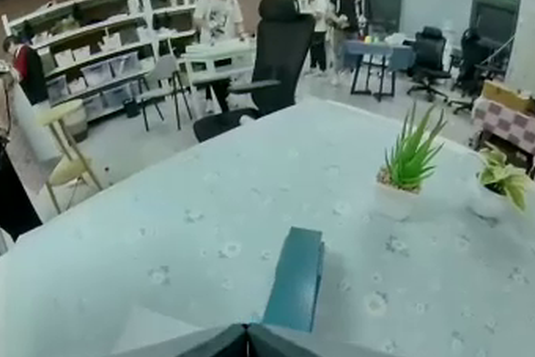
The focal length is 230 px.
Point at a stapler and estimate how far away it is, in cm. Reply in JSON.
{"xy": [293, 277], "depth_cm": 16.5}
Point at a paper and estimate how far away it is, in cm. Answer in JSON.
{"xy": [142, 327], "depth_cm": 19.2}
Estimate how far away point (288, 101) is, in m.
1.194
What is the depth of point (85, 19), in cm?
259.3
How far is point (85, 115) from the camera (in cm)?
293.6
